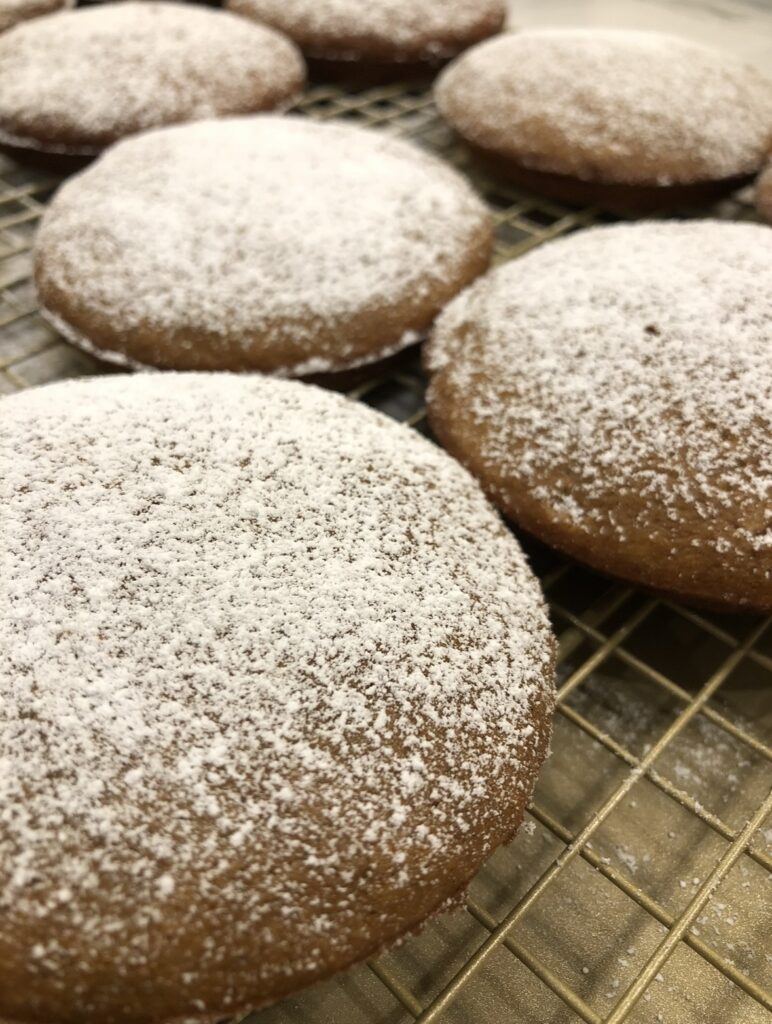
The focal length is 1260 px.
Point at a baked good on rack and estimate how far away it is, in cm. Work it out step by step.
Pixel: (259, 248)
Edge pixels: (35, 260), (489, 232)
Size in pixels = √((489 - 35)² + (260 - 232)²) = 455 px
Physical size ≈ 7.9 cm
Distance from the camera = focal length · physical size / size in pixels = 1260 · 7.9 / 455 = 21.9 cm
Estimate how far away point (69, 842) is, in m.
0.15
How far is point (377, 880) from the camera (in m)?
0.15
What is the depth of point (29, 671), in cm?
15.4
